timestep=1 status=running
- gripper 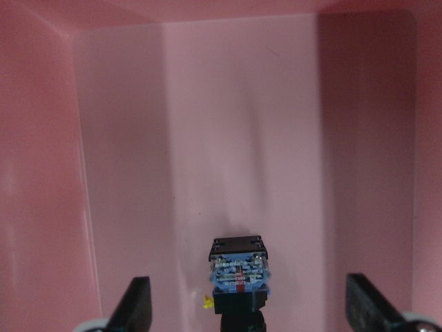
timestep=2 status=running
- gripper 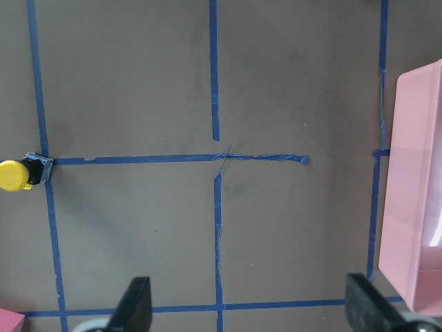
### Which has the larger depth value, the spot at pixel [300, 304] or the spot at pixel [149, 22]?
the spot at pixel [300, 304]

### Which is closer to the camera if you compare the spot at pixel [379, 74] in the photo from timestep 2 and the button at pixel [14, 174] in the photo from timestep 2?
the button at pixel [14, 174] in the photo from timestep 2

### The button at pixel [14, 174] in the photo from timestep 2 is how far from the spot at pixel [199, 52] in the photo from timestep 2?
28 cm

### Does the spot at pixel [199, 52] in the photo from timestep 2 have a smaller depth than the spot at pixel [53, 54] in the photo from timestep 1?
no

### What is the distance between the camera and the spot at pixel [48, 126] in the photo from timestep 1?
18 cm

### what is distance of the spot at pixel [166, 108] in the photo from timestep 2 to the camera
45 cm

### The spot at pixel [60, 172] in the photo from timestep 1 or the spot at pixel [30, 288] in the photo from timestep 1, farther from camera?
the spot at pixel [60, 172] in the photo from timestep 1

